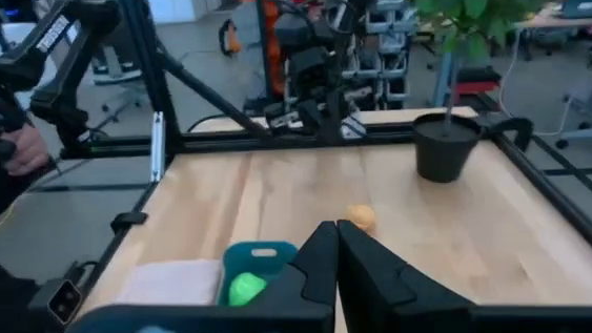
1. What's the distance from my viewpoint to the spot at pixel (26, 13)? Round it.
120 in.
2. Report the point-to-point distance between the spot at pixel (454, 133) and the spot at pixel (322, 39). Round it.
11 in.
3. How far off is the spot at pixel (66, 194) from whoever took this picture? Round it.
81 in.
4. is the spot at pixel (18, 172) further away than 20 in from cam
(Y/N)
Y.
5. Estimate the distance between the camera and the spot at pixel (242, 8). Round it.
95 in.
